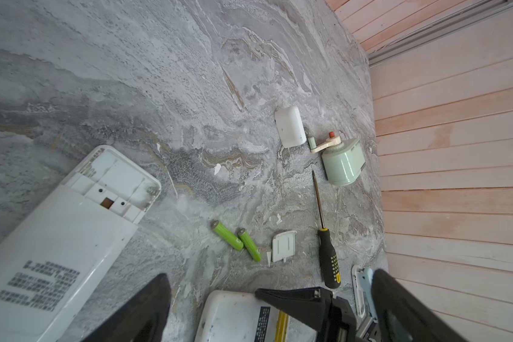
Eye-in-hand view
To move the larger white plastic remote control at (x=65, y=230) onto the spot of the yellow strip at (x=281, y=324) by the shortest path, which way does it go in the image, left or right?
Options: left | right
right

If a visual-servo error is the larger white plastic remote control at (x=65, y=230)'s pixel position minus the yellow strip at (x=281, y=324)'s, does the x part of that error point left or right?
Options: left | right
left

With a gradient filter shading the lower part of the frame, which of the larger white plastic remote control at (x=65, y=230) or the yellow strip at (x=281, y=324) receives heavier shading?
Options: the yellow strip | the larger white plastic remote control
the yellow strip

